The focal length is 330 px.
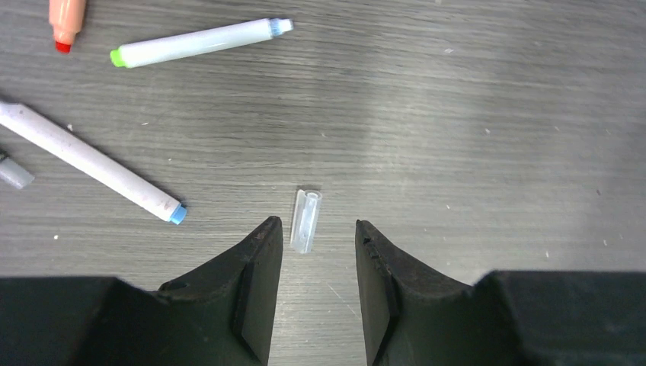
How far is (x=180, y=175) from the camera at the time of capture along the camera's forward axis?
183 mm

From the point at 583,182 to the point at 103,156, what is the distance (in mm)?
290

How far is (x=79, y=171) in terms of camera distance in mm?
176

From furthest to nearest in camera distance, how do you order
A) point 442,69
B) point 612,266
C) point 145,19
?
point 612,266 > point 442,69 > point 145,19

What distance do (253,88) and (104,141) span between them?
83 mm

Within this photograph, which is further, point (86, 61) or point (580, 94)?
point (580, 94)

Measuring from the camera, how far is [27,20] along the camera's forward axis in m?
0.142

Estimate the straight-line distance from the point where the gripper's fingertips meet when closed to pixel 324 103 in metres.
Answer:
0.065

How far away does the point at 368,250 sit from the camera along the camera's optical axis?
101 millimetres

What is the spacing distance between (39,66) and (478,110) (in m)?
0.222

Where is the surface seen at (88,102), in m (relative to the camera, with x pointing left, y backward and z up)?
(0.115, -0.160, 0.041)

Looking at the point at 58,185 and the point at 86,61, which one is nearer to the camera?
the point at 86,61

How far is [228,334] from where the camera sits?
0.063m

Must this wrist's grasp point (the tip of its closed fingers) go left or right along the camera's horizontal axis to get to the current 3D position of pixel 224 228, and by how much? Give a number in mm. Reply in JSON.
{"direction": "left", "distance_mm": 58}

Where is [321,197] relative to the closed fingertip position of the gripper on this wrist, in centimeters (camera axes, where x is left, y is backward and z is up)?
(-0.1, -5.0, 1.1)

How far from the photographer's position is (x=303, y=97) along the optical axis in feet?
0.560

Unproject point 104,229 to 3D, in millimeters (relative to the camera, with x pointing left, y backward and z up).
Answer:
(130, -195, -26)

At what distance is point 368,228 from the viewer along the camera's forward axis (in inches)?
4.89

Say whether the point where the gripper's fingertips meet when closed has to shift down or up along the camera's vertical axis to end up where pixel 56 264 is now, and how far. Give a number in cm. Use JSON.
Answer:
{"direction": "down", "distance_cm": 3.2}

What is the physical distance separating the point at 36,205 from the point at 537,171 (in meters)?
0.299

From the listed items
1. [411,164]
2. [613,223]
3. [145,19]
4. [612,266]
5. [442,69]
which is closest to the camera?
[145,19]

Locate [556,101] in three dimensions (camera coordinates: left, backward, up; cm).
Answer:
(-13.4, -18.6, 4.8)

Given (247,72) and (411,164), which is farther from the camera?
(411,164)

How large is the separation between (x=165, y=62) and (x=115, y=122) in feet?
0.138

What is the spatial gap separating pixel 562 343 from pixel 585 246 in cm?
27.8

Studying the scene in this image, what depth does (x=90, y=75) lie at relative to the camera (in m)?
0.155

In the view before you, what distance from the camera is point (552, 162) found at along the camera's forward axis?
20.5 cm
